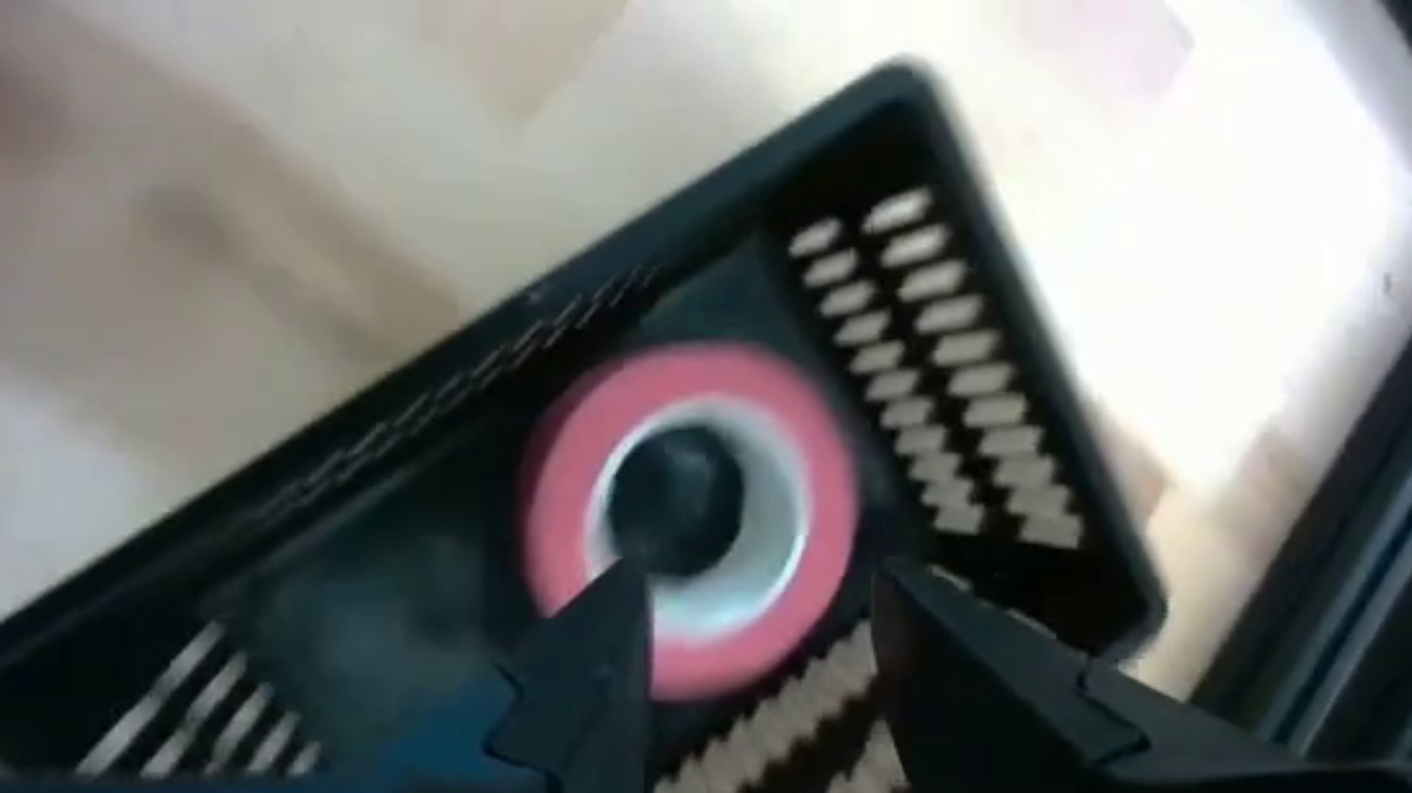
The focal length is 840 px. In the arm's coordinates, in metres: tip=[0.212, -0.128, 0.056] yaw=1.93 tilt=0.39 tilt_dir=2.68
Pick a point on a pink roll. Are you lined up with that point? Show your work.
Pink roll: at (694, 516)
Going straight down, the gripper lands at: (668, 526)
Offset right in the image ≈ 0.006 m
Offset up in the image ≈ 0.002 m
Image right, in the arm's axes = (cos(yaw), sin(yaw)) = (cos(1.93), sin(1.93)) = (-0.352, 0.936)
Image up, in the arm's axes = (-sin(yaw), cos(yaw)) = (-0.936, -0.352)
Move = offset right * image right + offset up * image up = 0.006 * (-0.352, 0.936) + 0.002 * (-0.936, -0.352) = (-0.004, 0.005) m
New position = tip + move = (0.212, -0.128) + (-0.004, 0.005) = (0.208, -0.123) m
Distance to move = sqrt((-0.004)^2 + 0.005^2) = 0.006 m
Lined up (within 0.02 m)? 0.006 < 0.02, so yes
